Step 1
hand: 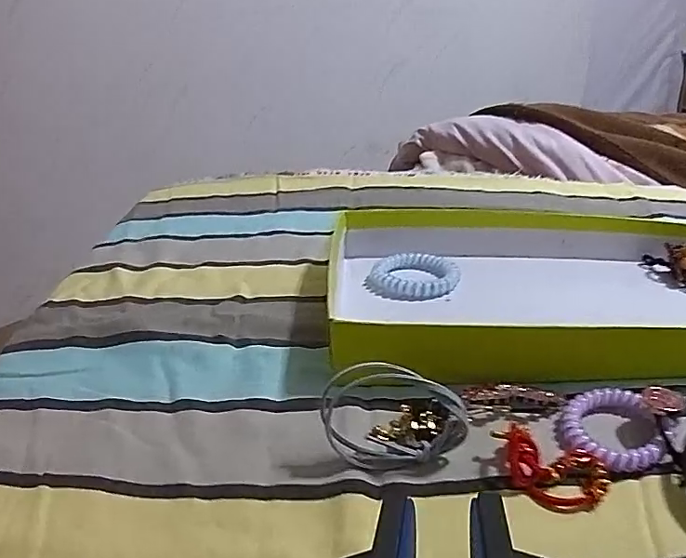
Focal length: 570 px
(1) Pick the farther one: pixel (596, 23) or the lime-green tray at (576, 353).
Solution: pixel (596, 23)
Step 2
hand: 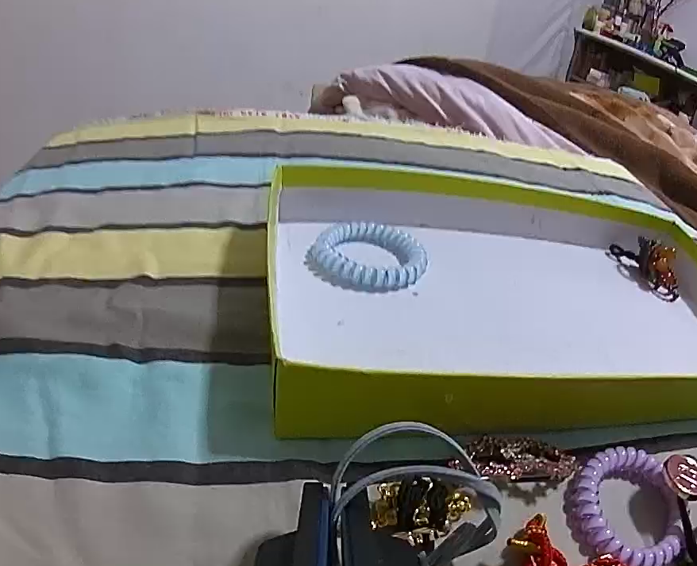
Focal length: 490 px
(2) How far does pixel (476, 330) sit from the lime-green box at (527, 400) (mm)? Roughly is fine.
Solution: 59mm
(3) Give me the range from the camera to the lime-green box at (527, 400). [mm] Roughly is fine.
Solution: 155mm
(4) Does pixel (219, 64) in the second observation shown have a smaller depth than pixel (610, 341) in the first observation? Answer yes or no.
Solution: no
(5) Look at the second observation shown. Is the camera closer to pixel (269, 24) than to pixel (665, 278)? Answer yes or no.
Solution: no
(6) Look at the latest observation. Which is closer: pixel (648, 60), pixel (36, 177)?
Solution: pixel (36, 177)
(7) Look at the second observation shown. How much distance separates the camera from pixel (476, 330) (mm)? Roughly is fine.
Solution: 210mm
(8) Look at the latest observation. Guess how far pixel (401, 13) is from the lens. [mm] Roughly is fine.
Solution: 1449mm
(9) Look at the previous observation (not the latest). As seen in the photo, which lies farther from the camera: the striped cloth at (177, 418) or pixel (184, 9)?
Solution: pixel (184, 9)
